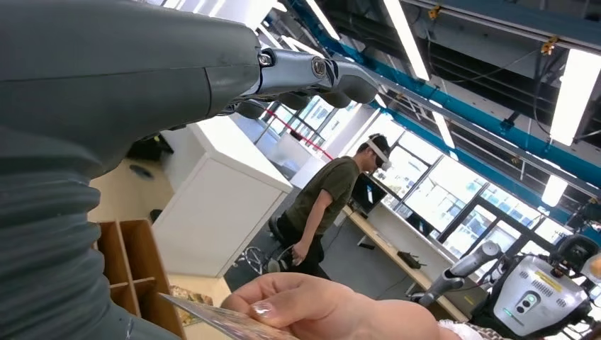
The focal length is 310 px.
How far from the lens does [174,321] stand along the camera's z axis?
0.972 feet
